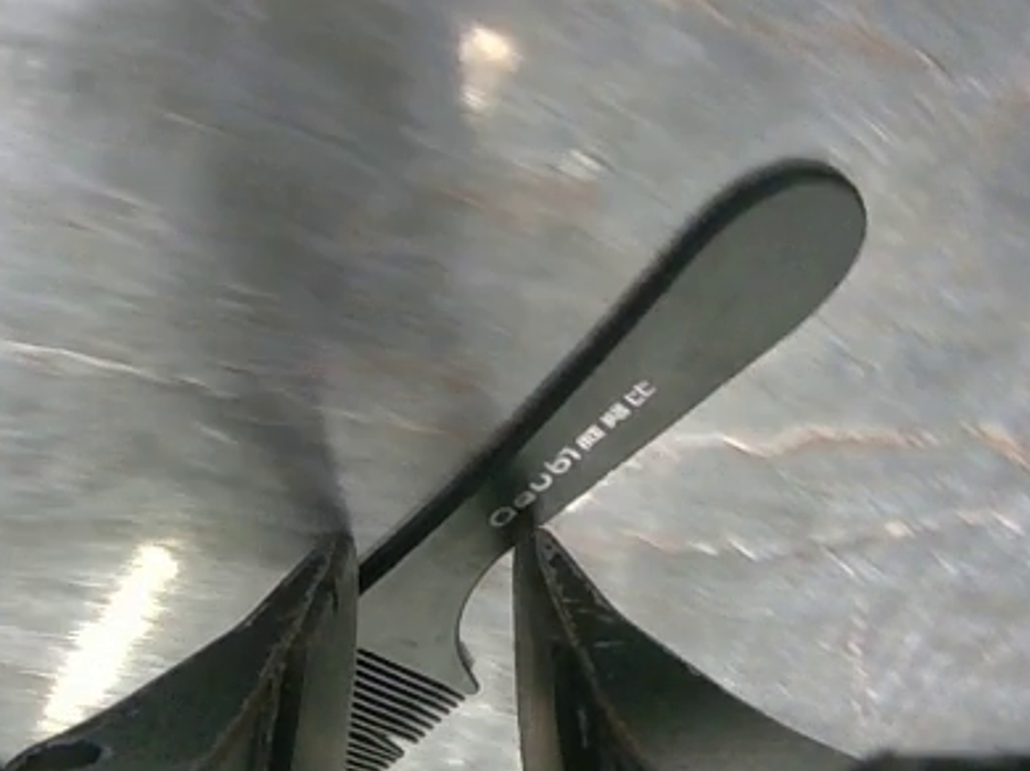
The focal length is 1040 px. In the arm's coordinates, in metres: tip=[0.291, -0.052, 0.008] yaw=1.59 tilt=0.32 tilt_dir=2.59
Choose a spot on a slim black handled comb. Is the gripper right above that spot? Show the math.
Slim black handled comb: pixel (772, 246)
Where the gripper would land: (429, 544)
Offset right in the picture ≈ 0.045 m
Offset up in the picture ≈ 0.043 m
Picture right, in the arm's axes = (cos(yaw), sin(yaw)) = (cos(1.59), sin(1.59)) = (-0.019, 1.000)
Picture up, in the arm's axes = (-sin(yaw), cos(yaw)) = (-1.000, -0.019)
Move = offset right · picture right + offset up · picture up = 0.045 · (-0.019, 1.000) + 0.043 · (-1.000, -0.019) = (-0.044, 0.044) m
Goal = tip + move = (0.291, -0.052) + (-0.044, 0.044) = (0.247, -0.008) m
Length of the move = √((-0.044)² + 0.044²) = 0.062 m
Lined up (within 0.02 m)? 0.062 ≥ 0.02, so no
